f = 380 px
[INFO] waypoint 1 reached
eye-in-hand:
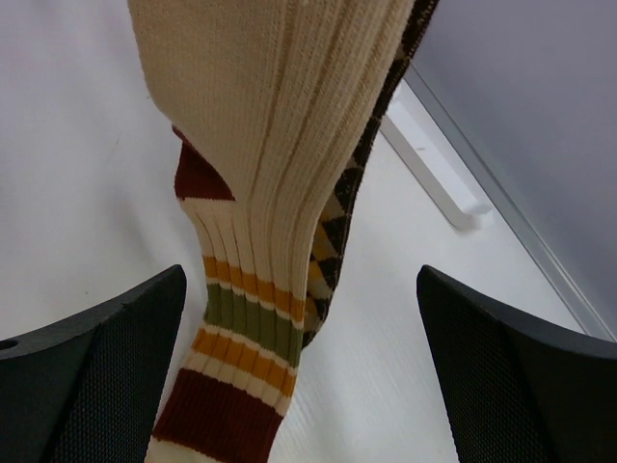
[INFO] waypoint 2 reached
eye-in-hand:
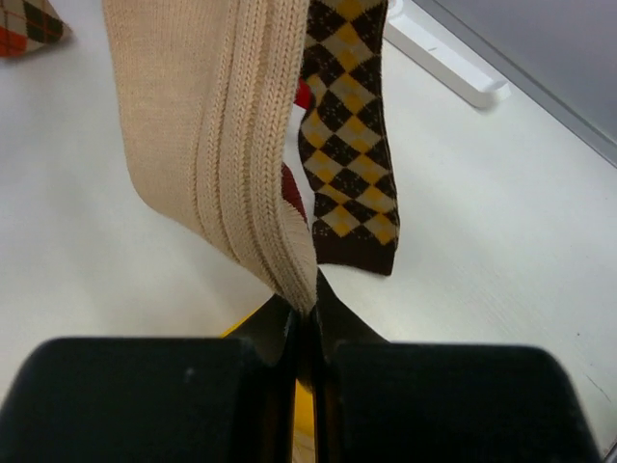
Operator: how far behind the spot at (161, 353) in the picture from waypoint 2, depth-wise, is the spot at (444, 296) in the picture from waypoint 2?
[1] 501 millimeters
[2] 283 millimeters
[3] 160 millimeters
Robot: [2]
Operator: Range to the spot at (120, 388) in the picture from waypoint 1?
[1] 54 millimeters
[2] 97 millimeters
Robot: [2]
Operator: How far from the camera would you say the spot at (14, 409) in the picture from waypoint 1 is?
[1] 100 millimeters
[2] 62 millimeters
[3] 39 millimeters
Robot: [2]
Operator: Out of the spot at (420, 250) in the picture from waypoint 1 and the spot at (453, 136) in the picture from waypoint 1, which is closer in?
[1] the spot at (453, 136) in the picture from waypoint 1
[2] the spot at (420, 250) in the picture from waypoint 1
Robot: [2]
